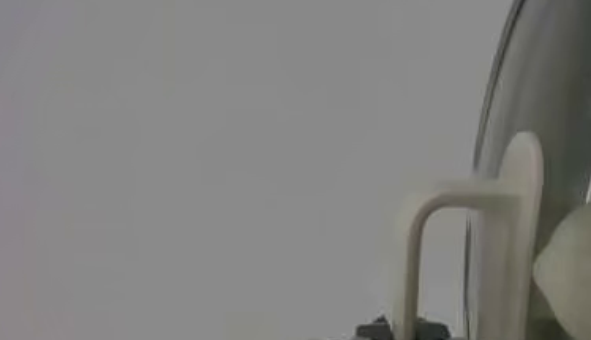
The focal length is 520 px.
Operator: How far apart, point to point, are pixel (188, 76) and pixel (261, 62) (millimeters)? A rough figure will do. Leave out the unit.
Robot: 67
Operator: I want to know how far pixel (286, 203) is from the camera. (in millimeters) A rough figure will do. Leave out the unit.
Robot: 507
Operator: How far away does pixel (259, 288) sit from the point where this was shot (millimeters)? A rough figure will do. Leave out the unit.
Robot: 518
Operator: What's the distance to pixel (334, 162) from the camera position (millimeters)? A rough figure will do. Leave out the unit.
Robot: 500
